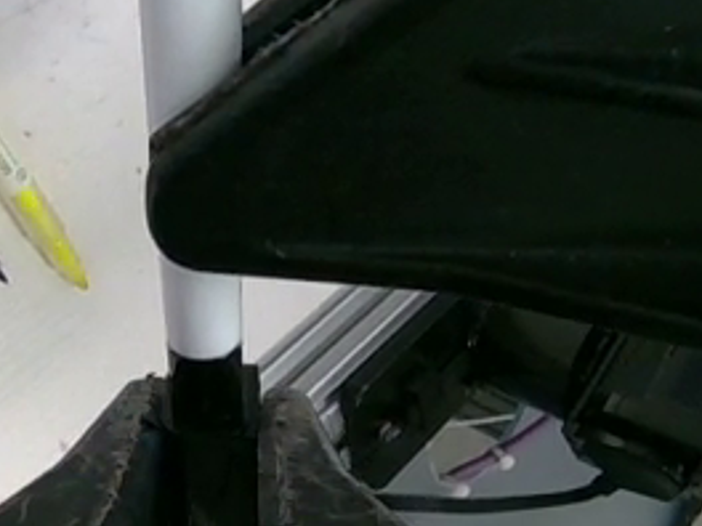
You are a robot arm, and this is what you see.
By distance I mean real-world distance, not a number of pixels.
1. What's the spatial distance between the spot at (397,317) and the spot at (543,176)? Write numbers in words.
Thirty-seven centimetres.
2. What's the extra depth of the spot at (118,11) beyond the spot at (543,176)? Write numbers in words.
Twenty centimetres.
3. Distance of the spot at (559,389) from the lens? Write numbers in words.
Forty-six centimetres.
4. How far back from the lens is the spot at (634,168)? Write numbers in words.
Ten centimetres.
5. How far is the spot at (179,463) from me, looking through this camera? Write numbers in words.
Thirteen centimetres.
6. Check: the spot at (410,516) nearer than 30 centimetres to camera?
No.
7. Camera distance of the spot at (397,317)? Write numbers in words.
Forty-six centimetres.
